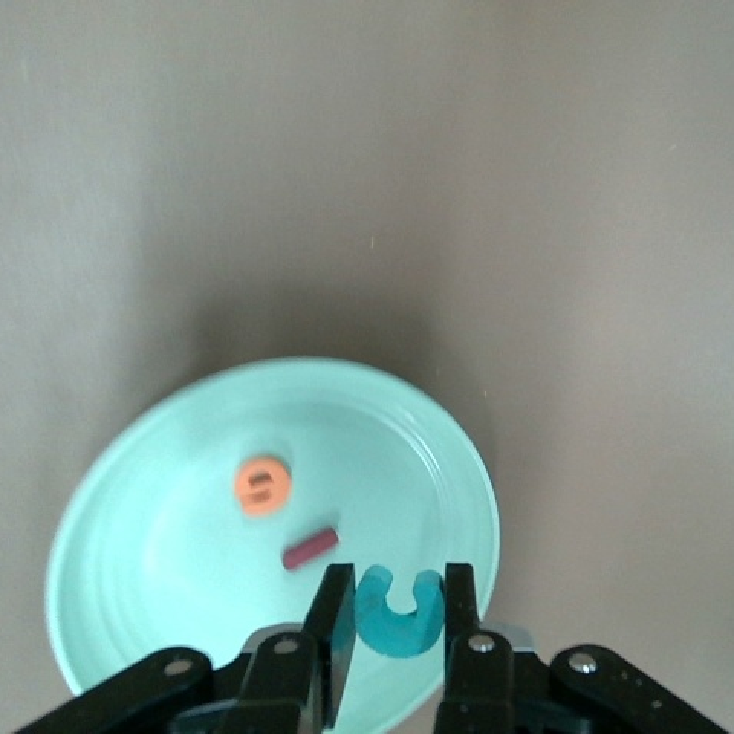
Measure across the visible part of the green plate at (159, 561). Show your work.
Physical size ≈ 18.5 cm
Edges: (51, 552), (483, 464)
Size in pixels = sqrt((483 - 51)^2 + (552 - 464)^2) = 441 px
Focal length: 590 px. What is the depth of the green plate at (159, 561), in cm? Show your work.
Distance = focal length * physical size / size in pixels = 590 * 18.5 / 441 = 24.8 cm
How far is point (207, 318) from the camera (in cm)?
25.9
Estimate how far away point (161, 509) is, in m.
0.257
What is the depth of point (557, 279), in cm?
32.0
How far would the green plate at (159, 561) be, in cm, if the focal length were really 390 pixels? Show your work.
Distance = focal length * physical size / size in pixels = 390 * 18.5 / 441 = 16.4 cm
